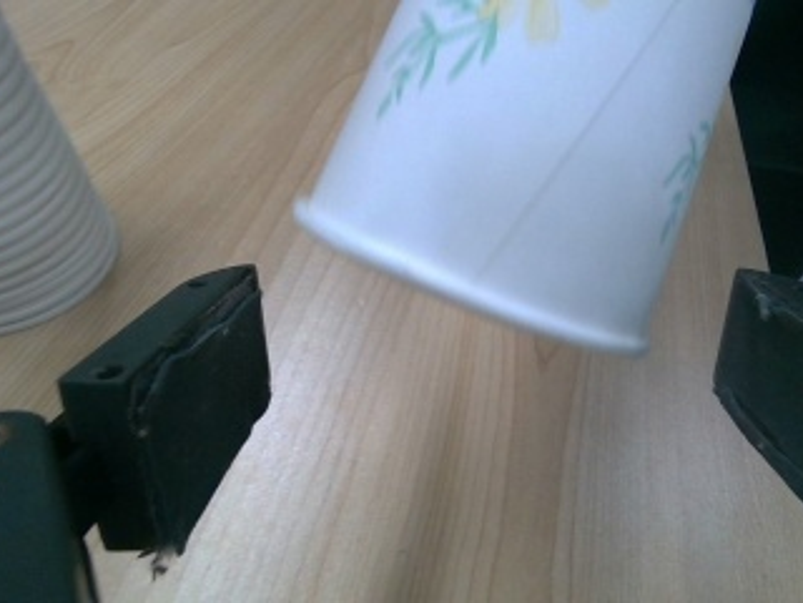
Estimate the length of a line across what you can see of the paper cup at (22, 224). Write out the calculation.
Real span ≈ 8.7 cm
Edge pixels: (22, 61), (22, 327)
Span in pixels = 327 - 61 = 266 px
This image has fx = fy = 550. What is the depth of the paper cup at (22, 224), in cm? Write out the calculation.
Distance from the camera = focal length * real span / span in pixels = 550 * 8.7 / 266 = 18.0 cm
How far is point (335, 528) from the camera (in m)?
0.162
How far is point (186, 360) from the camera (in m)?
0.072
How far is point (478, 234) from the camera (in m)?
0.091
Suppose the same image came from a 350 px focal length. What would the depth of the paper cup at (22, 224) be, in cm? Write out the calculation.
Distance from the camera = focal length * real span / span in pixels = 350 * 8.7 / 266 = 11.4 cm
